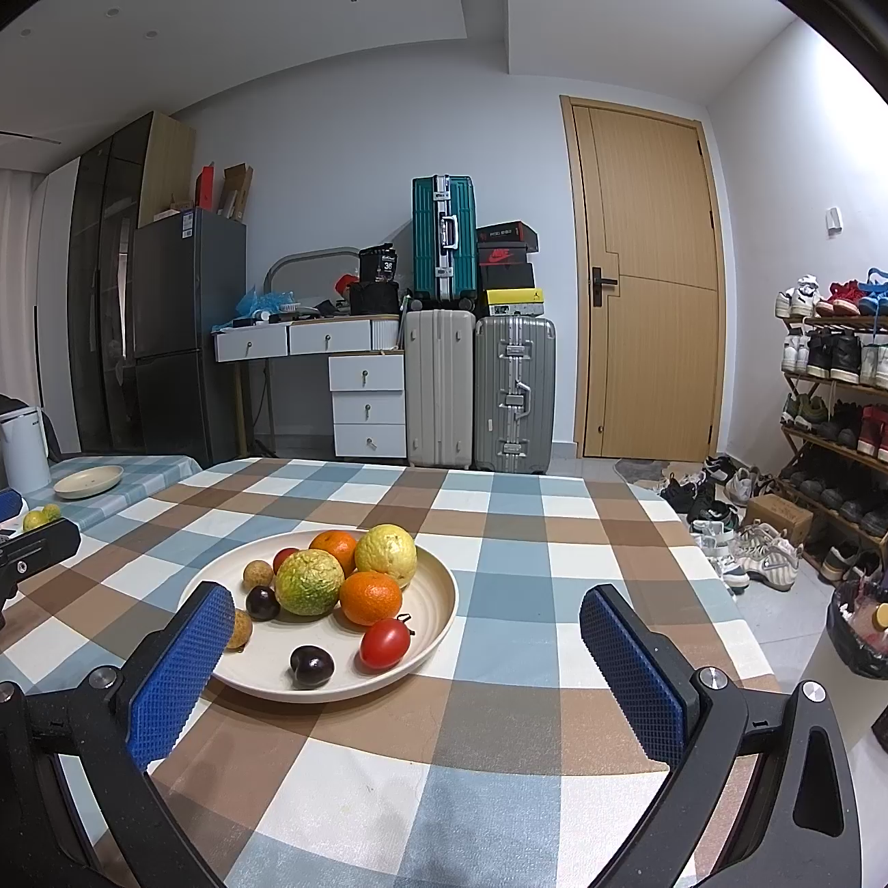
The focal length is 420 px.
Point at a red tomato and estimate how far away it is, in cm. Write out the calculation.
Location: (386, 639)
Edges: (362, 638), (407, 649)
Size in pixels = √((407 - 362)² + (649 - 638)²) = 46 px
Physical size ≈ 2.7 cm
Depth = focal length × physical size / size in pixels = 420 × 2.7 / 46 = 24.7 cm
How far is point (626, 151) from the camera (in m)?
1.636
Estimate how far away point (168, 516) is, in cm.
46.7
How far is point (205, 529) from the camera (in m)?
0.436
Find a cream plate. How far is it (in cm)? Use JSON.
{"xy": [257, 670], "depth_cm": 23.1}
